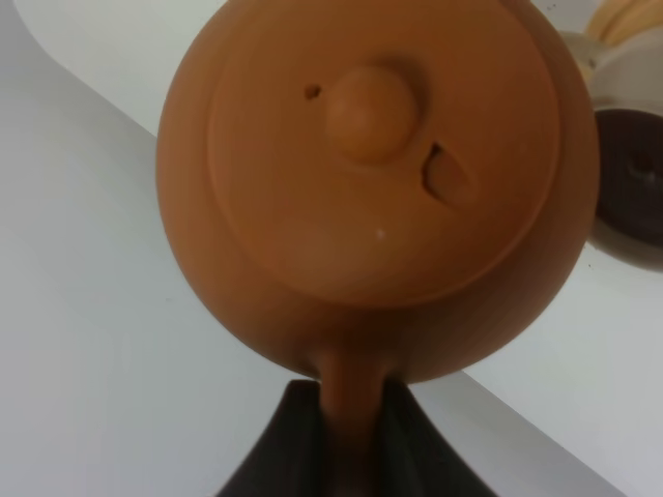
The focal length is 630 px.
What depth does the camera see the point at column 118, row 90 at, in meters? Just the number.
0.649
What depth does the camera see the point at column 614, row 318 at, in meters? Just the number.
0.313
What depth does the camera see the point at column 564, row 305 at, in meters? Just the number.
0.341
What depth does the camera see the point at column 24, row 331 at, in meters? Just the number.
0.577
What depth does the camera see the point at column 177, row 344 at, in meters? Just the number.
0.577
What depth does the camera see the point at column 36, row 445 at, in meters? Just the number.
0.540
